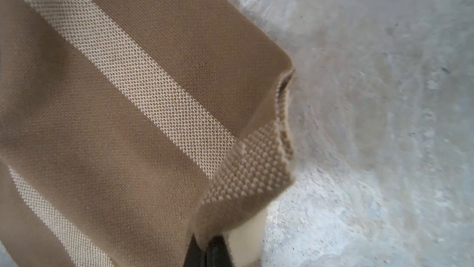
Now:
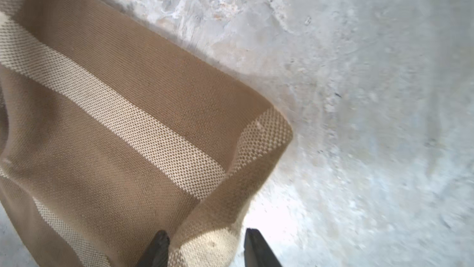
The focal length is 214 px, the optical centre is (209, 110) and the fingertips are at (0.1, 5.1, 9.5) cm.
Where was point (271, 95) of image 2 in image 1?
[363, 63]
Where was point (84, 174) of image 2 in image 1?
[92, 156]
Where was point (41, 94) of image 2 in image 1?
[51, 41]
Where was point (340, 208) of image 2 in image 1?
[424, 199]
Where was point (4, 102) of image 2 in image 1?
out of view
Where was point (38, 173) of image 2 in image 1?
[30, 146]
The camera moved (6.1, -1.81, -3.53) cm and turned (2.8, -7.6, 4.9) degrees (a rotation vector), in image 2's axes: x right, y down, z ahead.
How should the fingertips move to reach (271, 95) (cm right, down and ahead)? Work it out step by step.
In image 1: (363, 63)
Lens distortion: small
Corrected for the turn = (363, 63) rotated by (-2.8, 7.6, -4.9) degrees = (404, 54)
Parallax in x = 404 − 271 = 133 px
Pixels from centre = 404 − 209 = 195 px
Depth = (focal length × move right − pixels from centre × move ahead) / parallax = (214 × 6.1 − 195 × (-3.53)) / 133 = (1305.4 − (-688.35)) / 133 = 1993.75 / 133 = 15.0 cm
Right of the camera = (x − centre x) × depth / focal length = (271 − 209) × 15.0 / 214 = 4.3 cm
Down from the camera = (y − centre y) × depth / focal length = (95 − 110) × 15.0 / 214 = -1.1 cm
Offset = (right, down, depth) − fingertips = (4.3, -1.1, 15.0) − (0.1, 5.1, 9.5) = (4.2, -6.2, 5.5) cm
Between the fingers? no
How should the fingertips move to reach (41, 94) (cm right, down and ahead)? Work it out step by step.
In image 1: (51, 41)
Lens distortion: small
Corrected for the turn = (51, 41) rotated by (-2.8, 7.6, -4.9) degrees = (88, 69)
Parallax in x = 88 − 41 = 47 px
Pixels from centre = 88 − 209 = -121 px
Depth = (focal length × move right − pixels from centre × move ahead) / parallax = (214 × 6.1 − (-121) × (-3.53)) / 47 = (1305.4 − 427.13) / 47 = 878.27 / 47 = 18.7 cm
Right of the camera = (x − centre x) × depth / focal length = (41 − 209) × 18.7 / 214 = -14.7 cm
Down from the camera = (y − centre y) × depth / focal length = (94 − 110) × 18.7 / 214 = -1.4 cm
Offset = (right, down, depth) − fingertips = (-14.7, -1.4, 18.7) − (0.1, 5.1, 9.5) = (-14.8, -6.5, 9.2) cm
Between the fingers? no
